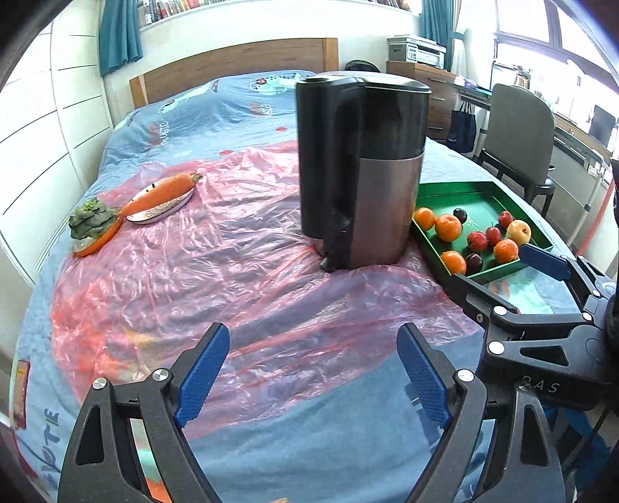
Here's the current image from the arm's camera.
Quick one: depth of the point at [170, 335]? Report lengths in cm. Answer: 24.7 cm
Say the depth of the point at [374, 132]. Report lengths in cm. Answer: 18.7 cm
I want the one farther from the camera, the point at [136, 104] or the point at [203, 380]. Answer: The point at [136, 104]
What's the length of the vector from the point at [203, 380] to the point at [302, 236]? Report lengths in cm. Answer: 29.5 cm
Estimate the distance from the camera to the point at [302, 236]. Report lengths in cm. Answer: 36.2 cm
